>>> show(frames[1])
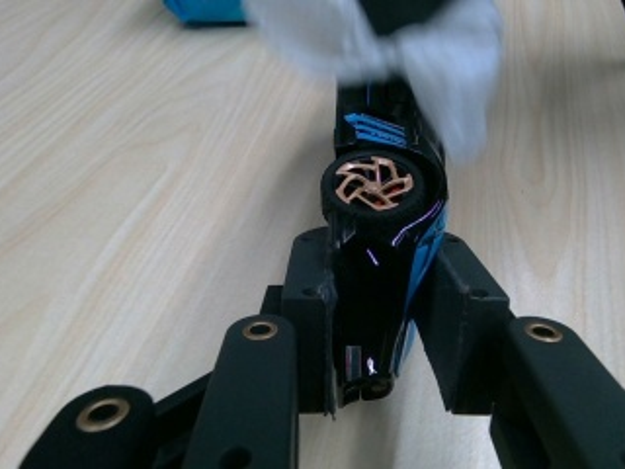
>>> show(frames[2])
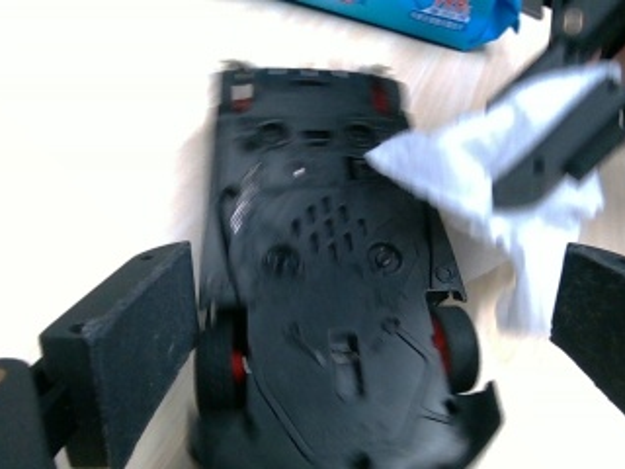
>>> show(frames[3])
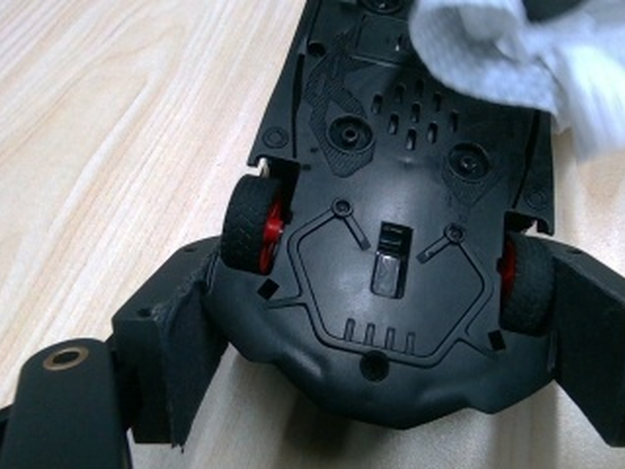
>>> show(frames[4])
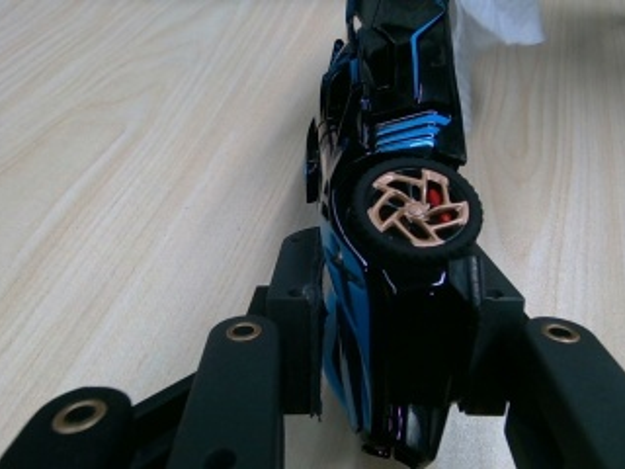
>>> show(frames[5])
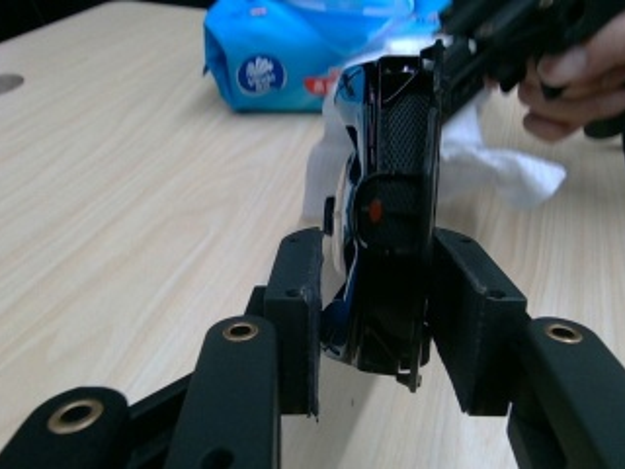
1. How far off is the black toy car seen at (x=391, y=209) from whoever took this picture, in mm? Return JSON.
{"value_mm": 84}
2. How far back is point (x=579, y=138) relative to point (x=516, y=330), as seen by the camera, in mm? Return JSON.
{"value_mm": 231}
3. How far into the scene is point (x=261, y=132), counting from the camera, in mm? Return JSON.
{"value_mm": 320}
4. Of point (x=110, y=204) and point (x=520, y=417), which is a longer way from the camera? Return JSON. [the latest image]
{"value": "point (x=110, y=204)"}
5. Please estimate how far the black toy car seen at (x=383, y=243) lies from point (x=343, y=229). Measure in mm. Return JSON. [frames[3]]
{"value_mm": 8}
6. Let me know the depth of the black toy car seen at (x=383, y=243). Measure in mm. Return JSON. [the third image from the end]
{"value_mm": 80}
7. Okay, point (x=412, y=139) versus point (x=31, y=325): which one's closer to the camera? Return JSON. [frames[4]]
{"value": "point (x=412, y=139)"}
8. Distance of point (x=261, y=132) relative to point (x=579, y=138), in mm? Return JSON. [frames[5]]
{"value_mm": 236}
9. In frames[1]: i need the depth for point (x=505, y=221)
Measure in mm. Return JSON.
{"value_mm": 166}
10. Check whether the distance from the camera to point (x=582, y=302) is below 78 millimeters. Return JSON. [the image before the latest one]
{"value": false}
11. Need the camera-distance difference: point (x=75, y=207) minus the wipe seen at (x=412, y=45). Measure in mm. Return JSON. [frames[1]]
{"value_mm": 80}
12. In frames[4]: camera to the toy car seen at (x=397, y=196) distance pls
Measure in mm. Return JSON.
{"value_mm": 62}
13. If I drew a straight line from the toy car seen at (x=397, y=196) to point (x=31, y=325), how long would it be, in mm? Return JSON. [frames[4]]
{"value_mm": 121}
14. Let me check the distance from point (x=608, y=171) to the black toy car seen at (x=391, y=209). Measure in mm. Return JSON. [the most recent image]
{"value_mm": 263}
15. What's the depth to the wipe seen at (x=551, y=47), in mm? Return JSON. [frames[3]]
{"value_mm": 93}
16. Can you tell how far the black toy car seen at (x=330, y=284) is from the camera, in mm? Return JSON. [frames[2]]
{"value_mm": 94}
